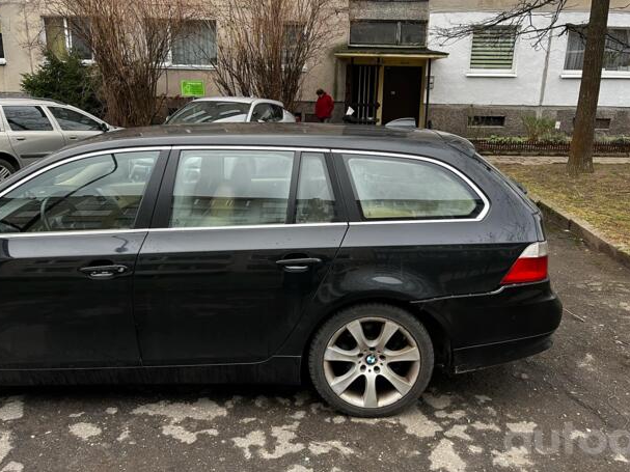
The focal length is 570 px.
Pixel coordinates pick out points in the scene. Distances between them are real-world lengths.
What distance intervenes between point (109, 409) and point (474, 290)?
2145 mm

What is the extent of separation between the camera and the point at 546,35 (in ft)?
55.4

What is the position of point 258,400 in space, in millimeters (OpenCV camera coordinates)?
(-329, 971, 3366)

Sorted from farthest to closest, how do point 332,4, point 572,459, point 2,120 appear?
point 332,4 > point 2,120 > point 572,459

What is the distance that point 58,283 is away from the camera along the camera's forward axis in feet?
9.76

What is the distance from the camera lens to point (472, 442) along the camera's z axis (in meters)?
2.97

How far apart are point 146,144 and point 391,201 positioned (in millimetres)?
1407

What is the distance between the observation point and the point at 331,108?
16.4 meters

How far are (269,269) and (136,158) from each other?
0.99 metres

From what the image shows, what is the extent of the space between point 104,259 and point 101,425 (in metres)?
0.91

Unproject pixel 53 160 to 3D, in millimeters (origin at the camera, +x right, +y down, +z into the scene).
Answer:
(-1448, -420, 3184)

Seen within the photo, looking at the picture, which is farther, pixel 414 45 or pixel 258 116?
pixel 414 45

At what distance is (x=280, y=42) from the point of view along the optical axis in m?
14.7

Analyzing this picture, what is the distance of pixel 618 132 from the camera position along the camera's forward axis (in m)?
18.0

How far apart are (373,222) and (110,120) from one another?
13502mm

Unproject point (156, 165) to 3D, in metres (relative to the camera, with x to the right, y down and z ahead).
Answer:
(-0.87, -0.39, 3.16)

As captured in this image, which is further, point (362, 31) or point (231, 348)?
point (362, 31)

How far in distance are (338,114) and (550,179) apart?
883 centimetres

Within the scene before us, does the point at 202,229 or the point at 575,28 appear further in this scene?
the point at 575,28

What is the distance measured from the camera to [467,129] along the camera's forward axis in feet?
58.1

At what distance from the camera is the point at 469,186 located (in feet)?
10.5

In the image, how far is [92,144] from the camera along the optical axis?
10.7 ft

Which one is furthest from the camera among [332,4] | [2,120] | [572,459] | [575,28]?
[332,4]
